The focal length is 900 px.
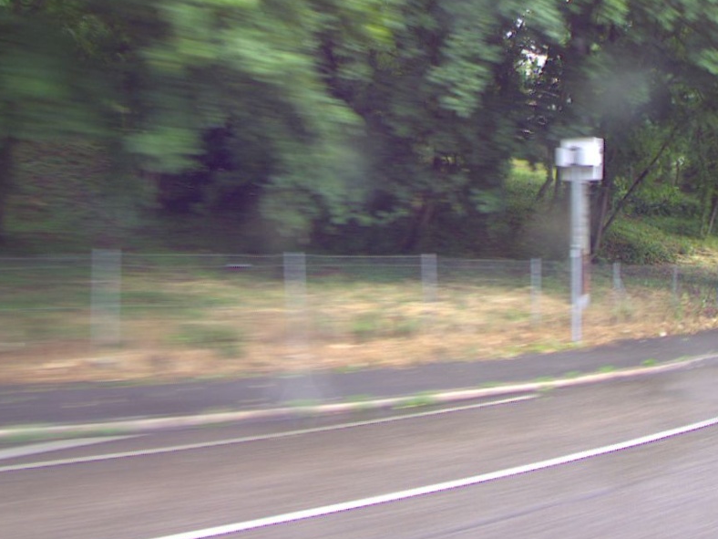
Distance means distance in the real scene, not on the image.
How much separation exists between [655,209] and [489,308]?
1762cm

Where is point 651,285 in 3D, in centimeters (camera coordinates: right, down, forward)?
(609, 33, 1937)

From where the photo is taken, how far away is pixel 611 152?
68.8ft

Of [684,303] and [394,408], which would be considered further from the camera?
[684,303]

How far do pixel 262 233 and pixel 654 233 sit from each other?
14.4 m

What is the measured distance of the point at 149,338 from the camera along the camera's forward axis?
9873 mm

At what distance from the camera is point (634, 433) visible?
27.0ft

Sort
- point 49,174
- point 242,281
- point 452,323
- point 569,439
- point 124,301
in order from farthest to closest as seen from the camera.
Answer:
point 49,174
point 242,281
point 452,323
point 124,301
point 569,439

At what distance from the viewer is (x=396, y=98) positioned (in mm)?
16264

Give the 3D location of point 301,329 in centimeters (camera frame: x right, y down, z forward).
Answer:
(-73, 71, 1104)

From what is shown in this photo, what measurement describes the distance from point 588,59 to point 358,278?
5334mm

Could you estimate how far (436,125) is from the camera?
54.8 ft

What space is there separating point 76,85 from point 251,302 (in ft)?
13.2

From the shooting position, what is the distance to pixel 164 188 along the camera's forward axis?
19.5m

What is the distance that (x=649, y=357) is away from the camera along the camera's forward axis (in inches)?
520

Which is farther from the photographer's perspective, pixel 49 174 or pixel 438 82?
pixel 49 174

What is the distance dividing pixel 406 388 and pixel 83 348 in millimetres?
3549

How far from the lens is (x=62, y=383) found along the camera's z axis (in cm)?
892

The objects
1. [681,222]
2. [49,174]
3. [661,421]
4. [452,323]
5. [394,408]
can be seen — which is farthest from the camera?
[681,222]

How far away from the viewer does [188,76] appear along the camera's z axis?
1126 centimetres

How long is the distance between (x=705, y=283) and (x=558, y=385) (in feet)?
37.8

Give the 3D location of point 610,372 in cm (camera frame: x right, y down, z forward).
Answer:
(330, 130, 1222)

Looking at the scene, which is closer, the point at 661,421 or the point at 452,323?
the point at 661,421
